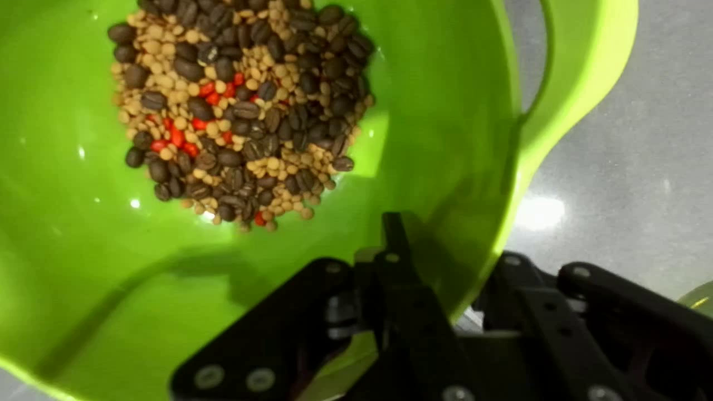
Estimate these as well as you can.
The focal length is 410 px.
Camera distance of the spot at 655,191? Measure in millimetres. 220
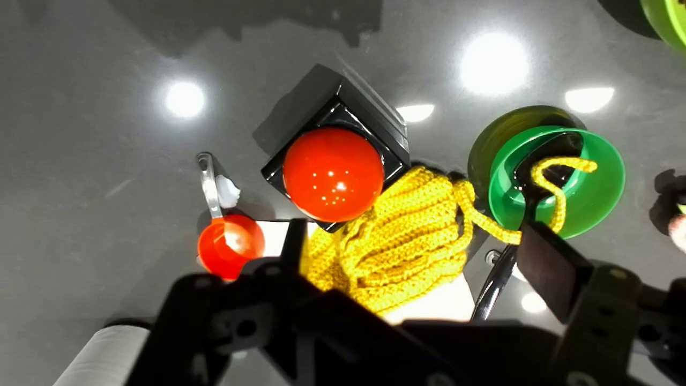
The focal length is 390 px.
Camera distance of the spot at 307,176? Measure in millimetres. 326
